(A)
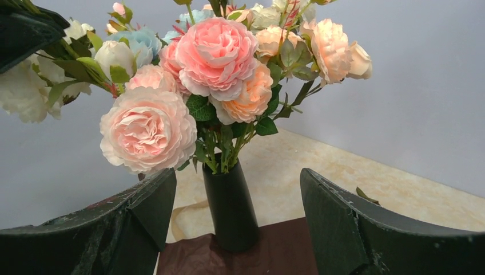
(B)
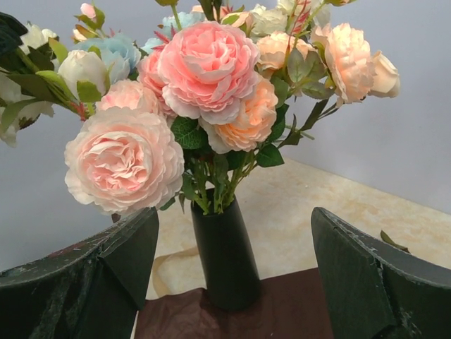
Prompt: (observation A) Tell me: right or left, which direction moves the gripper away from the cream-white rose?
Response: Left

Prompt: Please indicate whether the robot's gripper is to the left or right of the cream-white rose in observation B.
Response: Left

